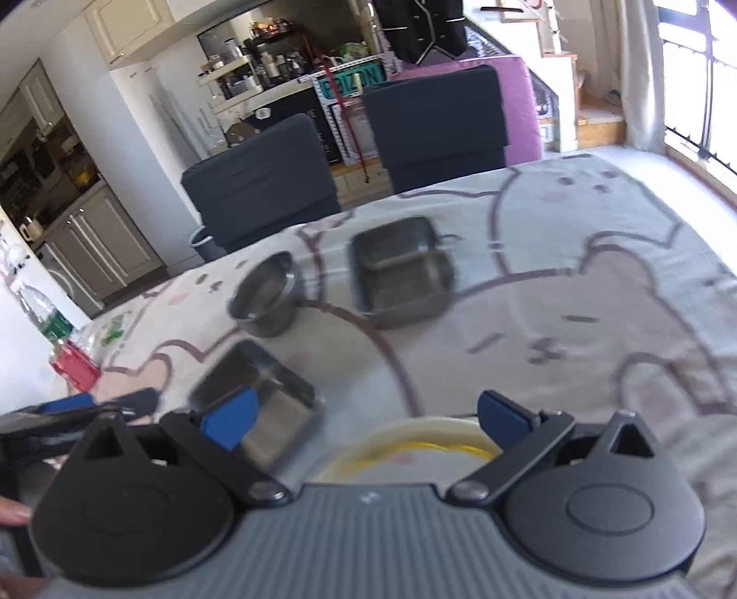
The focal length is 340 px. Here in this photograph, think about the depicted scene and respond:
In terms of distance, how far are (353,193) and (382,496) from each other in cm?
215.3

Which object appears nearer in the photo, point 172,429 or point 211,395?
point 172,429

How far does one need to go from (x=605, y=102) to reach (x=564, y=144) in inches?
30.79

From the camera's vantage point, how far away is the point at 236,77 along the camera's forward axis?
1545mm

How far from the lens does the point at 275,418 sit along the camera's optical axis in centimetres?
32.5

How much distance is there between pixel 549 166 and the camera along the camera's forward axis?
476 millimetres

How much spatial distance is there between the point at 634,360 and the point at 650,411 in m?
0.053

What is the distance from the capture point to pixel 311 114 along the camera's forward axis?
1.708m

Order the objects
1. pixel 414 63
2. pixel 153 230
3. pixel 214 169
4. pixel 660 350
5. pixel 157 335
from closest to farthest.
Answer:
pixel 660 350 → pixel 157 335 → pixel 214 169 → pixel 414 63 → pixel 153 230

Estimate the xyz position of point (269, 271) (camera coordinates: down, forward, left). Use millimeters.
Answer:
(-55, 438, 130)

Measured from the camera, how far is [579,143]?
1.851 meters

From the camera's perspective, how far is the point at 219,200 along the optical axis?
838mm

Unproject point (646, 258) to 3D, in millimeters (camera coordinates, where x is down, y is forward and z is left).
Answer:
(-65, 305, -333)

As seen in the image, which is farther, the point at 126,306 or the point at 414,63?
the point at 414,63

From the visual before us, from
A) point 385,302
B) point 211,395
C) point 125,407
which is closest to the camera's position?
point 125,407

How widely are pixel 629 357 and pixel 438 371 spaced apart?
0.187 m

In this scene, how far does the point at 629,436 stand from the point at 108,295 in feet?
10.565

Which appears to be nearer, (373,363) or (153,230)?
(373,363)

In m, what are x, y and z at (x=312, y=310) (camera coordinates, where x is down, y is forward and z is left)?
(-0.003, 0.412, 0.066)

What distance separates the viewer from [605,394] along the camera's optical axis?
9.32 inches

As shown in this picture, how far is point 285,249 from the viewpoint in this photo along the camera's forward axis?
1.682 feet

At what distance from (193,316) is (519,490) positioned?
1.727 feet

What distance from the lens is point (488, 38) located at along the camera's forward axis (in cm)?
136.5
